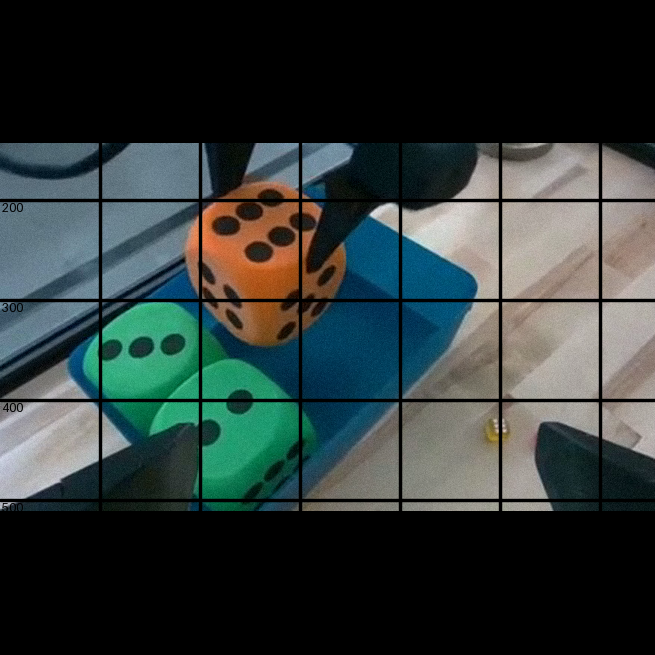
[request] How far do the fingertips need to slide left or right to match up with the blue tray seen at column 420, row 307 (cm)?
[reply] Right 7.0 cm
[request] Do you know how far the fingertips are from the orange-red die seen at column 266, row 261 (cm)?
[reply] 19.5 cm
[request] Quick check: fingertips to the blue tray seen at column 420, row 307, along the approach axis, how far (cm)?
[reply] 31.2 cm
